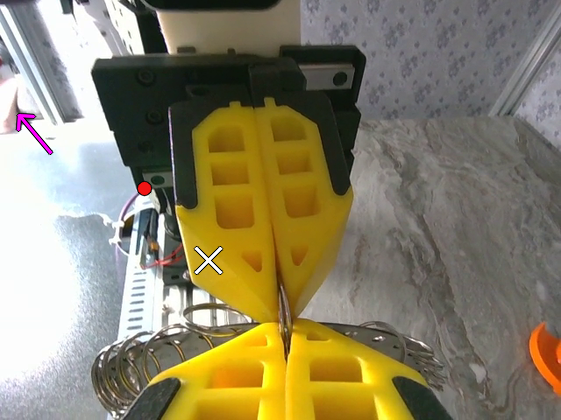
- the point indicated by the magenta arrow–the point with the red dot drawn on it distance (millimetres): 698
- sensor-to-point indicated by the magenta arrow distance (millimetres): 663
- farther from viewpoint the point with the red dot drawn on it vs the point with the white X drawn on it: point with the red dot drawn on it
